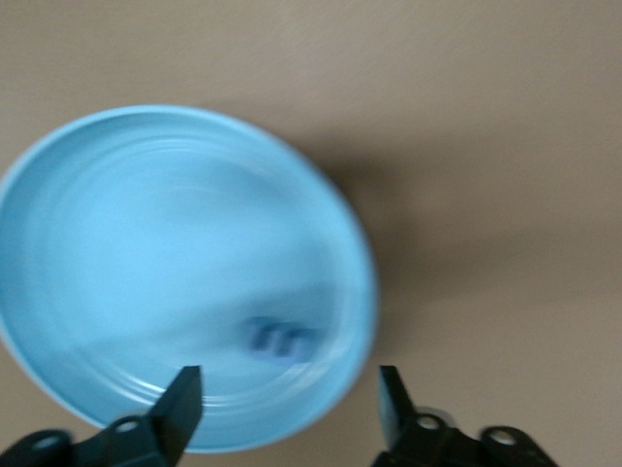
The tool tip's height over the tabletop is 2.2 inches.
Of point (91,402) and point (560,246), point (560,246) is lower.
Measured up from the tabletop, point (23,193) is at 0.9 inches.
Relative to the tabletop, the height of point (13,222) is 0.8 inches.
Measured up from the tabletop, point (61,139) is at 1.1 inches.
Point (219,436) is 0.7 inches above the tabletop.
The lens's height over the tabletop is 7.5 inches.
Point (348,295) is 0.7 inches above the tabletop.
